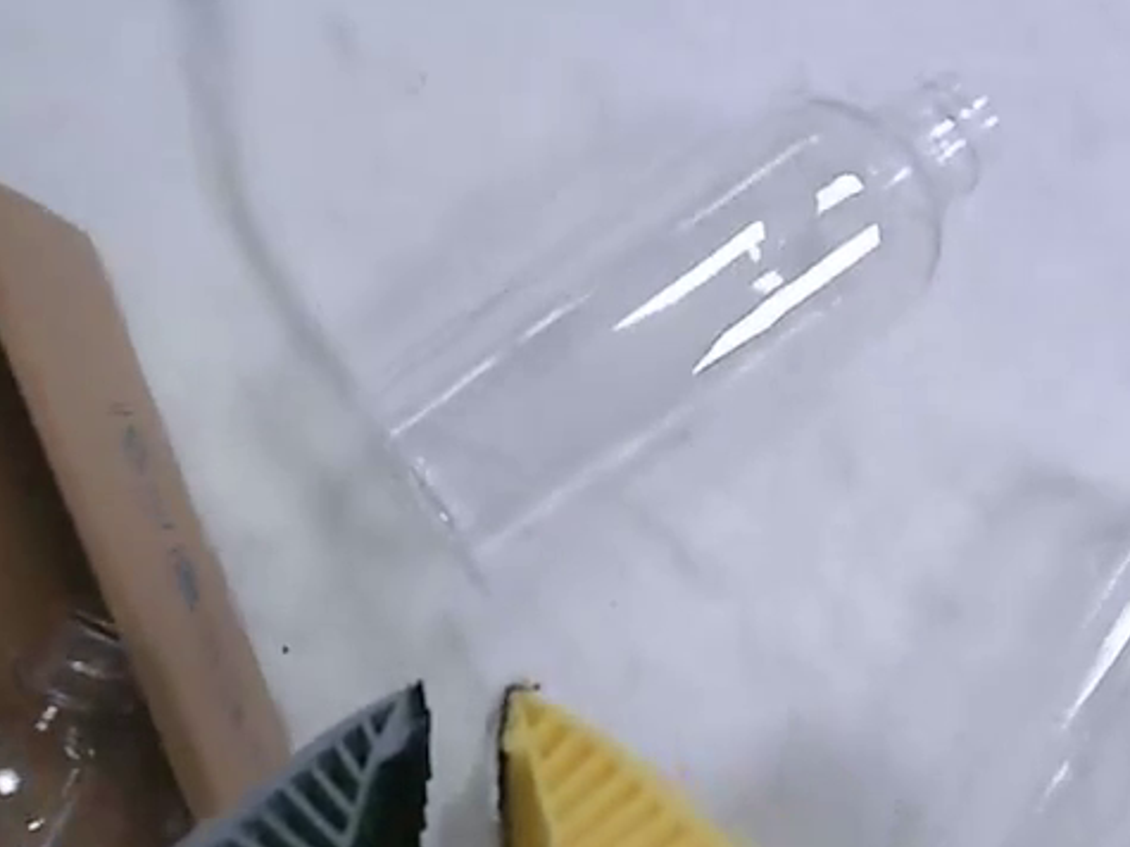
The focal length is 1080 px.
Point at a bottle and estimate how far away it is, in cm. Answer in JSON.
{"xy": [798, 236], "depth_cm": 16.7}
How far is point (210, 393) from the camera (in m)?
0.167
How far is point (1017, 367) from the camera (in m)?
0.176
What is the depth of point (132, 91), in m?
0.158
